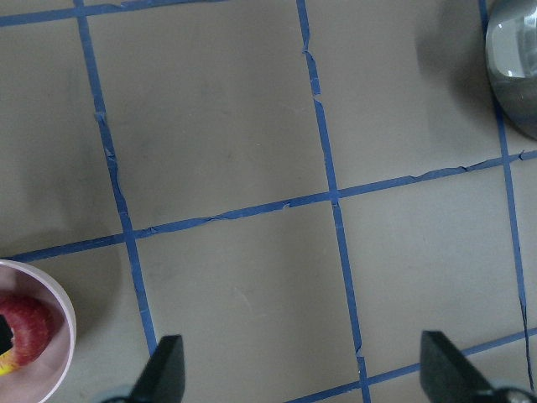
- What side-to-side motion aligns the claw with the apple seen at column 28, row 318 (mm)? Format: JSON Positive means right.
- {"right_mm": -244}
- Can you tell how far the apple seen at column 28, row 318 is from the camera (mm)? Format: JSON
- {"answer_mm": 369}
